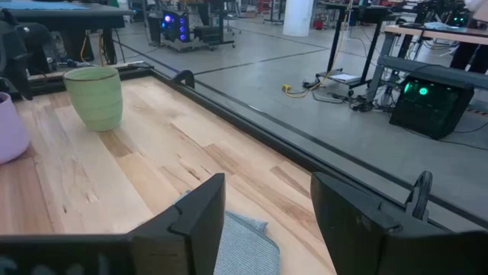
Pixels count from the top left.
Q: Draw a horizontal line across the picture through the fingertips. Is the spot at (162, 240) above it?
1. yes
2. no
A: 2
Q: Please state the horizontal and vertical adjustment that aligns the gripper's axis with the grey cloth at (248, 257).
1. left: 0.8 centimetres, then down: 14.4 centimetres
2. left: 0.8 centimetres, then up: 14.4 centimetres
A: 1
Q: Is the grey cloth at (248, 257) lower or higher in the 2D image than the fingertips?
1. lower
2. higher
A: 1
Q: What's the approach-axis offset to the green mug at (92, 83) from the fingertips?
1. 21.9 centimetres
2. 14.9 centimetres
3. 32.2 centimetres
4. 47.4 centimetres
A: 3
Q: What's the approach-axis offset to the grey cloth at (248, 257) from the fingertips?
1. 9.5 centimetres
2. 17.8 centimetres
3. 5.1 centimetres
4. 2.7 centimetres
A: 1
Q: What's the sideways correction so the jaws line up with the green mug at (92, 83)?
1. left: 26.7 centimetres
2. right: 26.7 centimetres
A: 1
